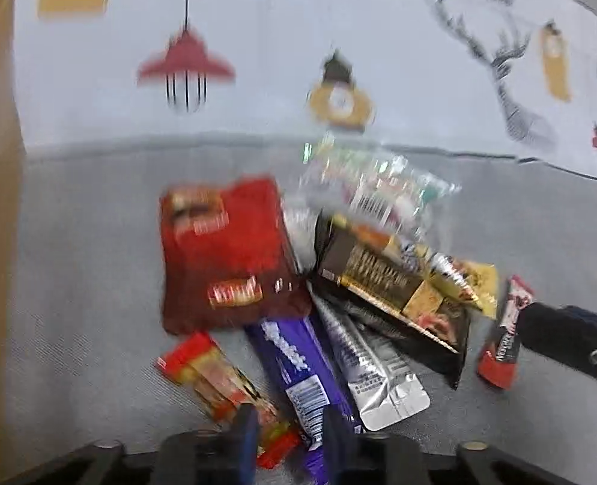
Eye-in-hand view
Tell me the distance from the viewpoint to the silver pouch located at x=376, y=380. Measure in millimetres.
approx. 221 millimetres
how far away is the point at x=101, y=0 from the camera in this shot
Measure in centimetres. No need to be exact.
approx. 30 centimetres
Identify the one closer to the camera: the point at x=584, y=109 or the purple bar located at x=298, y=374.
the purple bar located at x=298, y=374
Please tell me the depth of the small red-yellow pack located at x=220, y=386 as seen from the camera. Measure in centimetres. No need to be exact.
approx. 20 centimetres
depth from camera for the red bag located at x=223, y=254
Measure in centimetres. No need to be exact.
approx. 25 centimetres
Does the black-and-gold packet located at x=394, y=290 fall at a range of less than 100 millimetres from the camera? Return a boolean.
false
